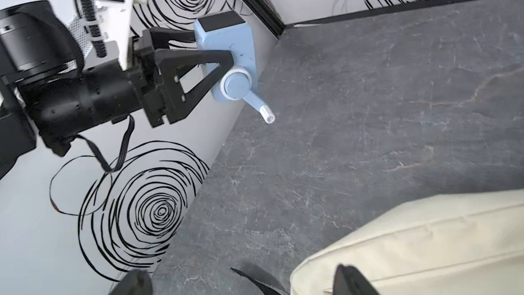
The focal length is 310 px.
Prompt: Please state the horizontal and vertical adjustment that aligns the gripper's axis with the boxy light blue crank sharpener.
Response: left 20 millimeters, then up 10 millimeters

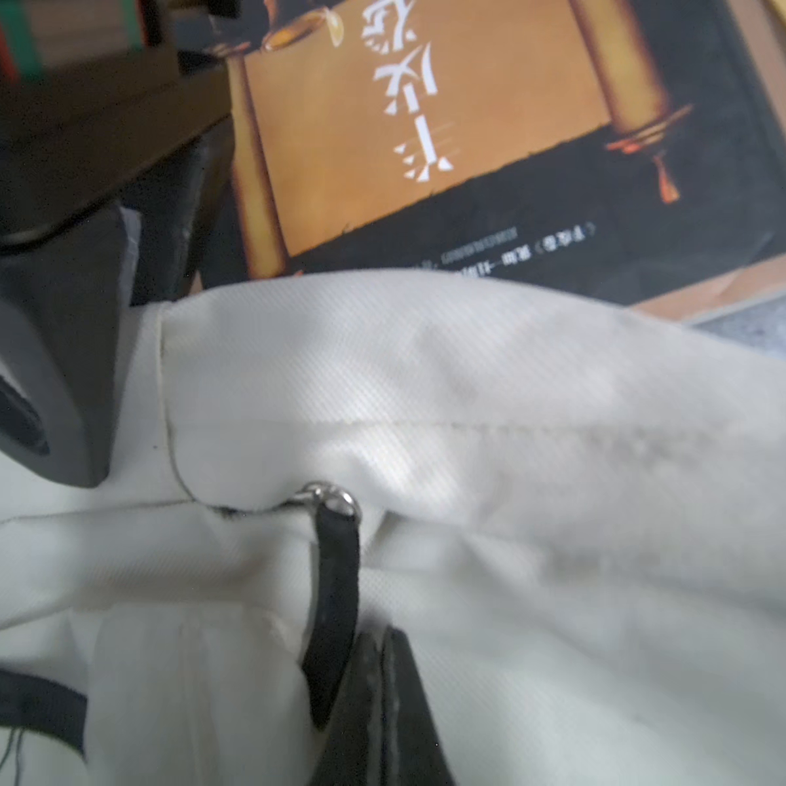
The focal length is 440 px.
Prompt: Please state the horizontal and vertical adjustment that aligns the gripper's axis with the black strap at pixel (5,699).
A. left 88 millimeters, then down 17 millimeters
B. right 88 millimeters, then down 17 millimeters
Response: A

